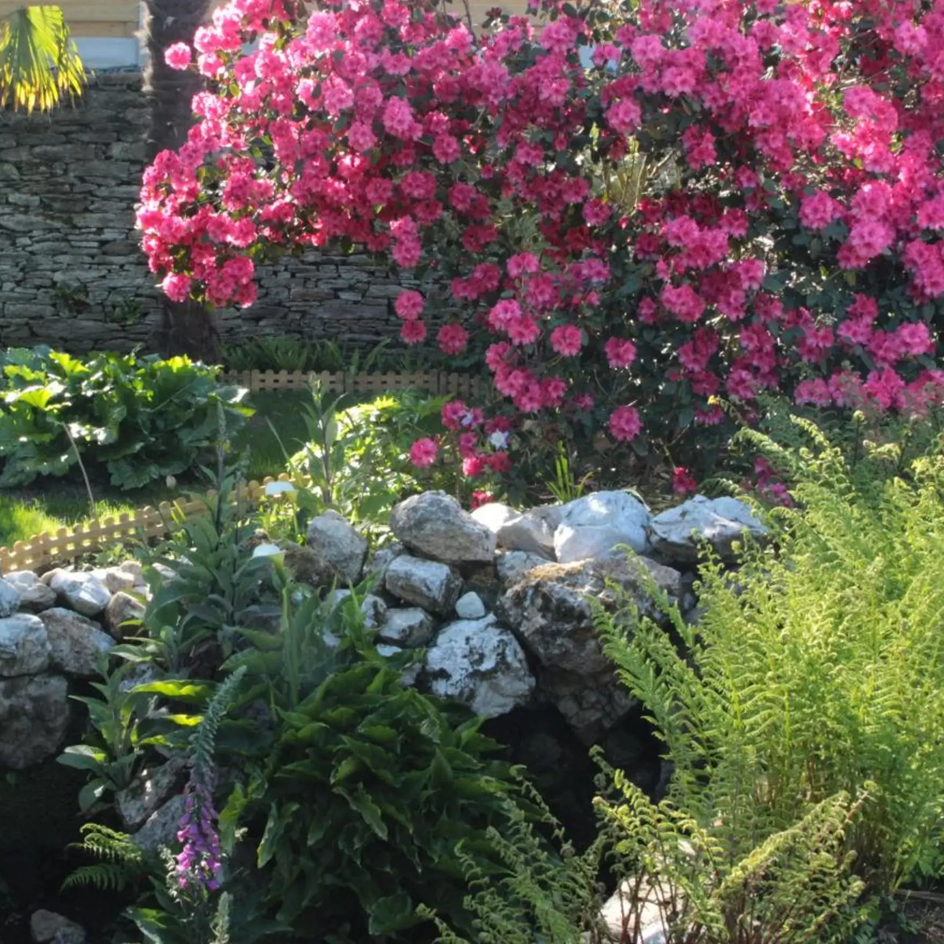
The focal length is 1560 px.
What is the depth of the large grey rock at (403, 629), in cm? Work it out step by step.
Edges: (379, 627), (435, 627)
Actual size ≈ 15.0 cm
Size in the image = 435 - 379 = 56 px
Depth = focal length * actual size / size in the image = 1560 * 15.0 / 56 = 417.9 cm
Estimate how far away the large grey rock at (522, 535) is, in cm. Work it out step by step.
Edges: (496, 535), (553, 535)
Actual size ≈ 16.4 cm
Size in the image = 553 - 496 = 57 px
Depth = focal length * actual size / size in the image = 1560 * 16.4 / 57 = 448.8 cm
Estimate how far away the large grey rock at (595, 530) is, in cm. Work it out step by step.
Edges: (553, 533), (648, 532)
Actual size ≈ 26.7 cm
Size in the image = sqrt((648 - 553)^2 + (533 - 532)^2) = 95 px
Depth = focal length * actual size / size in the image = 1560 * 26.7 / 95 = 438.4 cm
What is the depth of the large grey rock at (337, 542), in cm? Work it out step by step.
Edges: (312, 519), (360, 576)
Actual size ≈ 20.8 cm
Size in the image = sqrt((360 - 312)^2 + (576 - 519)^2) = 75 px
Depth = focal length * actual size / size in the image = 1560 * 20.8 / 75 = 432.6 cm
